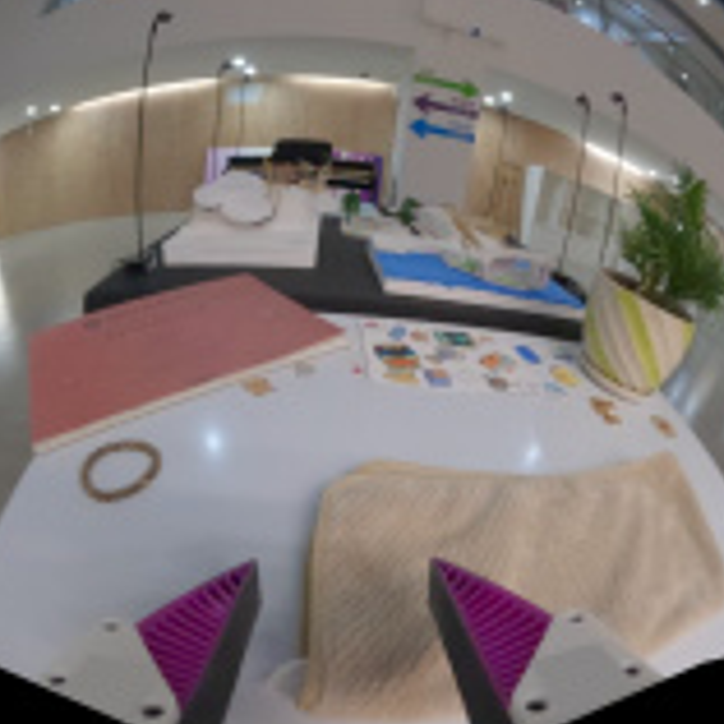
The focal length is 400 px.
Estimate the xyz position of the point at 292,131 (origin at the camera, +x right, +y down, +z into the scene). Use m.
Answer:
(-0.872, -3.113, 4.691)

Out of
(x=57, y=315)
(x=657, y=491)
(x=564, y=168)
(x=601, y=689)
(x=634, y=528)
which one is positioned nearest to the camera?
(x=601, y=689)

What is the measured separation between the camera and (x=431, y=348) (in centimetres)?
52.0

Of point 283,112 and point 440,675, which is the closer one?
point 440,675

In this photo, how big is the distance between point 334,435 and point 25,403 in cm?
189.4

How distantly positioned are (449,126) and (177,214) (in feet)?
12.030

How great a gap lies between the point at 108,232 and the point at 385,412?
5065 mm

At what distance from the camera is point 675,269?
0.396m

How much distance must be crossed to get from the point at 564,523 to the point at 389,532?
0.465ft

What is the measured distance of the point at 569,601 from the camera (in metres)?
0.207

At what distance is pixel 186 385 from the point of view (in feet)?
1.228

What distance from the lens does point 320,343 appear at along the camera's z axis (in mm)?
471

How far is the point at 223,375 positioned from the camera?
39.5 centimetres

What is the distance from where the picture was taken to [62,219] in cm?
448.8

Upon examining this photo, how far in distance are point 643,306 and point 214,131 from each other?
5551 millimetres

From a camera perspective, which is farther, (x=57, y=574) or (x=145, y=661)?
(x=57, y=574)

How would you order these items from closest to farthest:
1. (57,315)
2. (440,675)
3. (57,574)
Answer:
(440,675) < (57,574) < (57,315)

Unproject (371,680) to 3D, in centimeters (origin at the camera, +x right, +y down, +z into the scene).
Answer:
(0.6, 15.7, 15.5)

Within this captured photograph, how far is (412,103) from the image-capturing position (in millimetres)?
2885

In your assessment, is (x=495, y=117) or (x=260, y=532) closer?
(x=260, y=532)

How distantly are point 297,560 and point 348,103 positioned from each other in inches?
222.40

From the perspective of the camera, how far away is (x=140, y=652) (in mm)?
70

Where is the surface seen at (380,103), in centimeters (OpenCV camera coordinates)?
(28.0, -352.5, 462.6)
